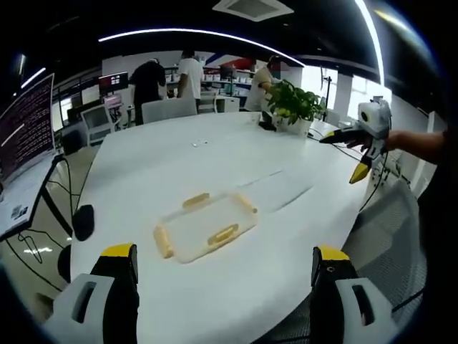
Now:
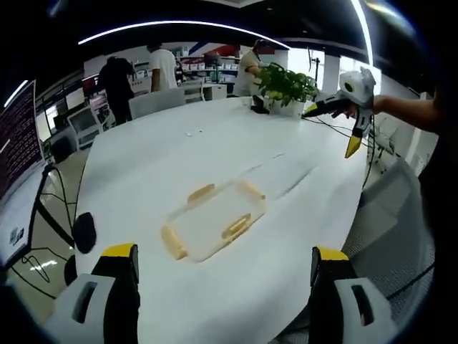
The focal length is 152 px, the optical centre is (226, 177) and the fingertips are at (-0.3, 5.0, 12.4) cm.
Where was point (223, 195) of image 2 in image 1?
[217, 205]
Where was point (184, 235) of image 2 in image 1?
[174, 237]
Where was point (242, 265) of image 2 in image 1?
[224, 271]
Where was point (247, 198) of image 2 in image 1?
[240, 210]
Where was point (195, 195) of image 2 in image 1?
[190, 201]
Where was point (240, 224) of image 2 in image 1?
[227, 233]
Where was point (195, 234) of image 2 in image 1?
[184, 237]
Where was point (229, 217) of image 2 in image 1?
[218, 226]
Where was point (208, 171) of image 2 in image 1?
[206, 181]
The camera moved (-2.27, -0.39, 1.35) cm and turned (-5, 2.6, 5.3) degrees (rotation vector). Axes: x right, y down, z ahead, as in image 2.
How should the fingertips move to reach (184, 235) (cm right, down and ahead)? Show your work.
In image 1: (174, 237)
Lens distortion: too large to triangulate
Estimated depth ≈ 23.9 cm
Right of the camera ≈ -7.2 cm
Down from the camera ≈ 9.9 cm
Offset = (right, down, depth) − fingertips = (-7.2, 9.9, 23.9) − (-0.3, 5.0, 12.4) = (-6.9, 4.9, 11.5) cm
Between the fingers? no
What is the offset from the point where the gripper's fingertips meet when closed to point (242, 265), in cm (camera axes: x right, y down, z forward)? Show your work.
In image 1: (224, 271)
Lens distortion: large, but it has little effect on this depth
Without the rotation = (224, 271) rotated by (5, -2.6, -5.3) degrees = (225, 254)
Shift in x = 225 − 242 = -17 px
Pixels from centre = 225 − 226 = -1 px
Depth = (focal length × move right − pixels from centre × move ahead) / shift = (152 × (-2.27) − (-1) × 1.35) / (-17) = (-345.04 − (-1.35)) / (-17) = -343.69 / (-17) = 20.2 cm
Right of the camera ≈ 2.4 cm
Down from the camera ≈ 13.4 cm
Offset = (right, down, depth) − fingertips = (2.4, 13.4, 20.2) − (-0.3, 5.0, 12.4) = (2.7, 8.4, 7.8) cm
Between the fingers? no
